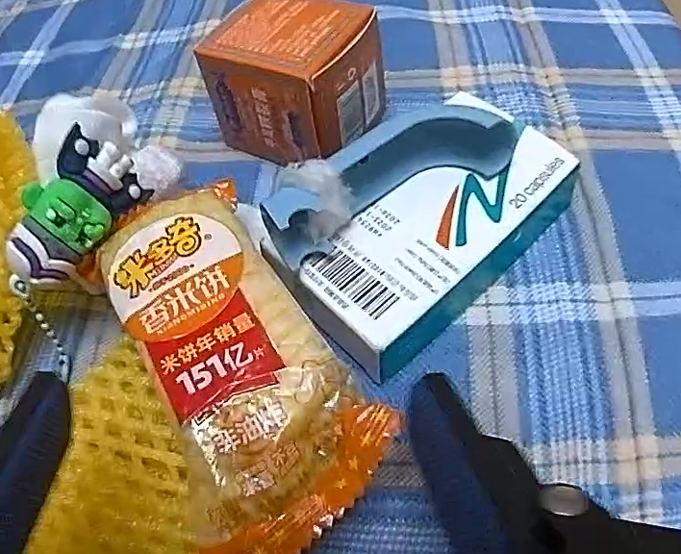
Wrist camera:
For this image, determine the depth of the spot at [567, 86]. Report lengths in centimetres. 21.4 cm
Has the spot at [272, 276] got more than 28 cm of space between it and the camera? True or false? false
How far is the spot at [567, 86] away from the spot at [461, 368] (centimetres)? 12.8 cm
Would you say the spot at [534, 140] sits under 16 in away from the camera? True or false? true
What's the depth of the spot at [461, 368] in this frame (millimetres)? 156 mm
